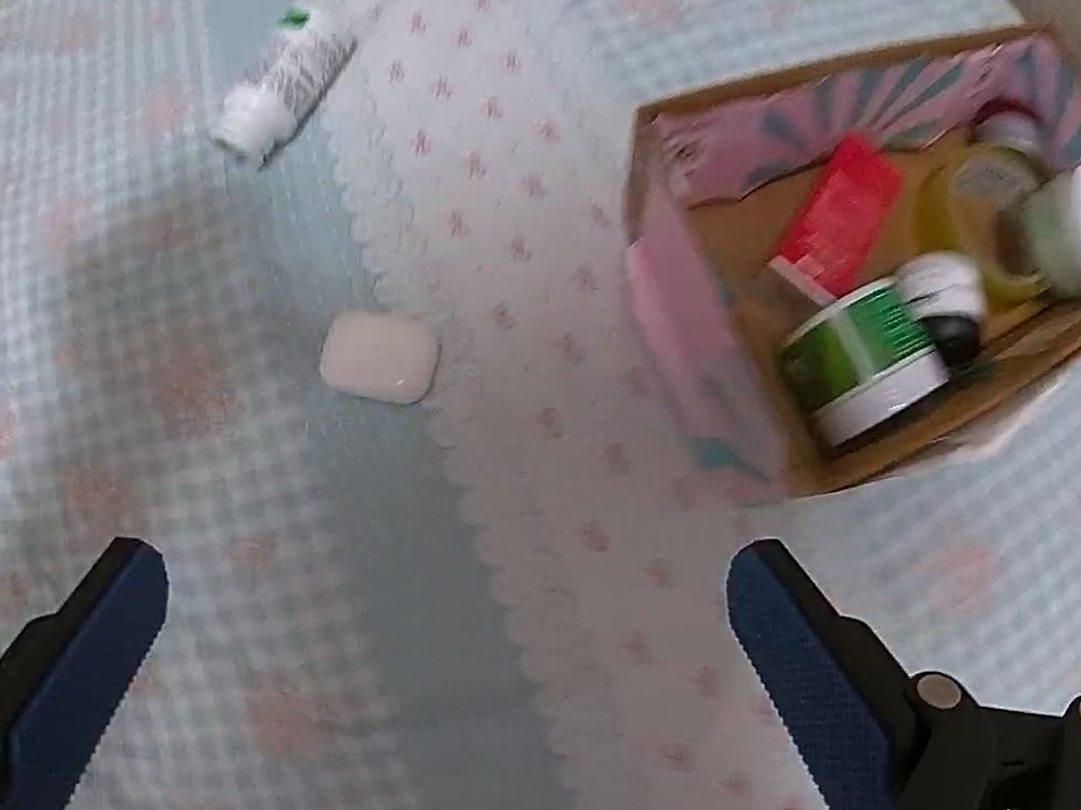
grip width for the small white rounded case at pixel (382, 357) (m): 0.06
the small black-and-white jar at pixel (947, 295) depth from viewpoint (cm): 24
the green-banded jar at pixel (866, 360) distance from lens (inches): 9
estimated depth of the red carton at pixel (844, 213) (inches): 11
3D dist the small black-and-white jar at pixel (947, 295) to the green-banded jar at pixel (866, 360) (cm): 7
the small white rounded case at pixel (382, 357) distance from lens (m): 0.33
